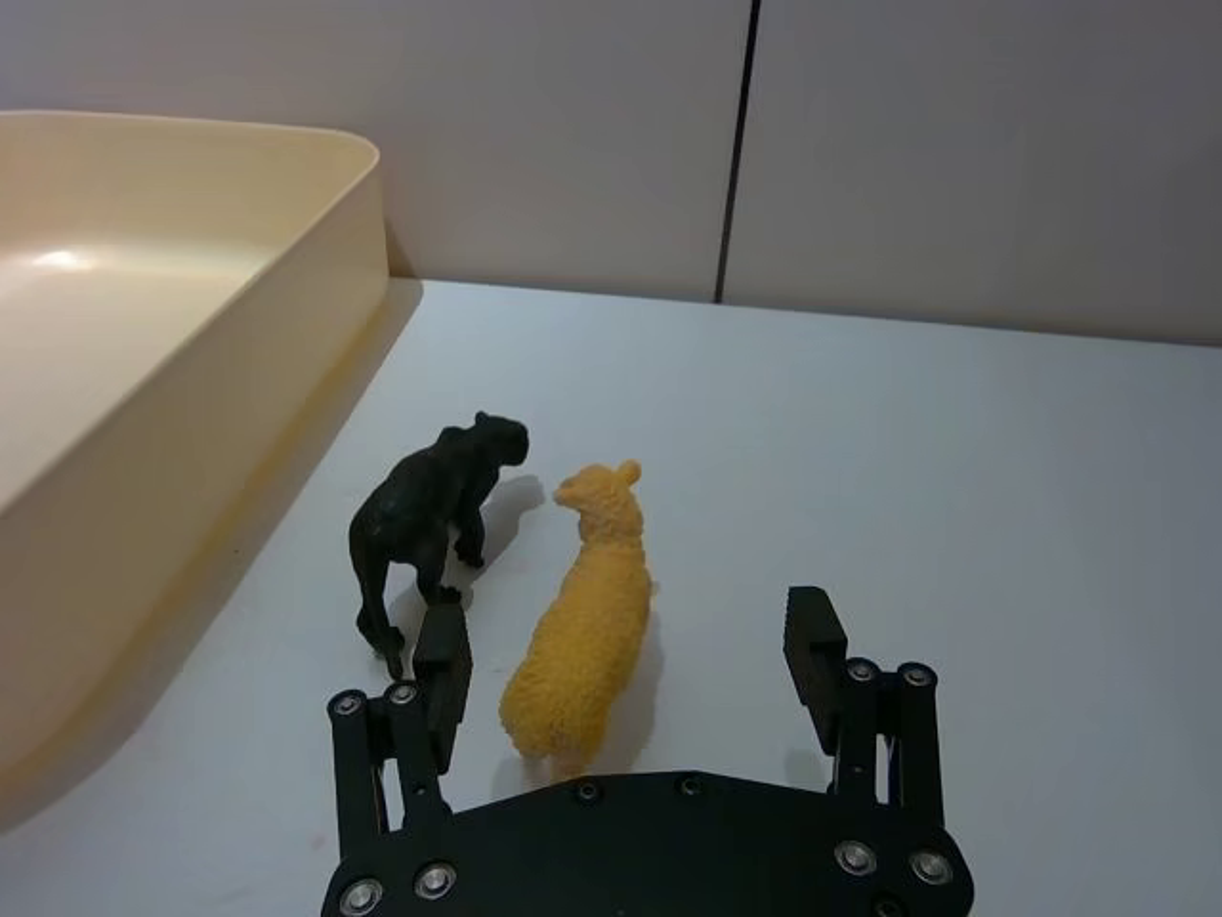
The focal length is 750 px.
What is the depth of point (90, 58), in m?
0.394
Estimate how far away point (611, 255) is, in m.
0.442
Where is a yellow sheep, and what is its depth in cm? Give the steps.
Location: (583, 650)
Endpoints: (548, 607), (644, 632)
Span in pixels = √((644 − 548)² + (632 − 607)²) = 99 px
True span ≈ 2.7 cm
Depth = focal length × true span / span in pixels = 750 × 2.7 / 99 = 20.5 cm
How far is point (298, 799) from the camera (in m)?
0.211
